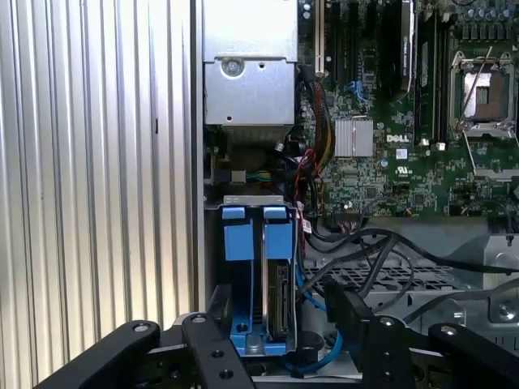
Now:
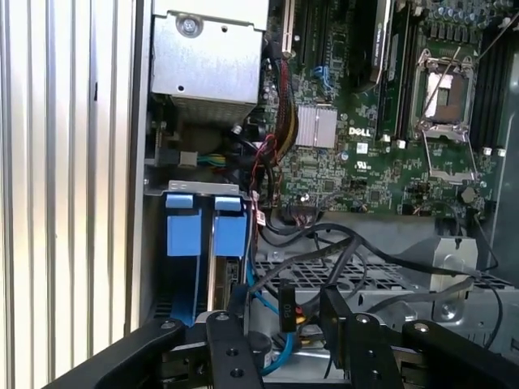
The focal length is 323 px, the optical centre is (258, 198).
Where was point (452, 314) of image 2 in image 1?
[512, 315]
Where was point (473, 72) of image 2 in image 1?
[513, 67]
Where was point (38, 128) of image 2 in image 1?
[112, 161]
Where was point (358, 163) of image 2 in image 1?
[399, 168]
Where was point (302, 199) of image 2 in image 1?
[345, 207]
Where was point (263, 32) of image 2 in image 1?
[295, 62]
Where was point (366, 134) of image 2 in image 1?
[405, 139]
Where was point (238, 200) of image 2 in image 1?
[283, 209]
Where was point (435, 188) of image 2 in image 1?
[484, 187]
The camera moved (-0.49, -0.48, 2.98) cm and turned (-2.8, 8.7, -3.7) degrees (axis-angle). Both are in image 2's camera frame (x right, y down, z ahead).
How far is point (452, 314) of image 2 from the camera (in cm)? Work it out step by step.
Same point in image 1: (512, 315)
Lens distortion: small
With the camera's turn undone = (512, 315) rotated by (2.8, -8.7, 3.7) degrees = (431, 300)
Shift in x = 431 - 452 = -21 px
Pixels from centre = 431 - 258 = 173 px
Depth = (focal length × move right - pixels from centre × move ahead) / shift = (323 × (-0.49) - 173 × 2.98) / (-21) = (-158.27 - 515.54) / (-21) = -673.81 / (-21) = 32.1 cm
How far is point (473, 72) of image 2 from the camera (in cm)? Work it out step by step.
Same point in image 1: (513, 67)
Lens distortion: small
With the camera's turn undone = (513, 67) rotated by (2.8, -8.7, 3.7) degrees = (453, 77)
Shift in x = 453 - 473 = -20 px
Pixels from centre = 453 - 258 = 195 px
Depth = (focal length × move right - pixels from centre × move ahead) / shift = (323 × (-0.49) - 195 × 2.98) / (-20) = (-158.27 - 581.1) / (-20) = -739.37 / (-20) = 37.0 cm
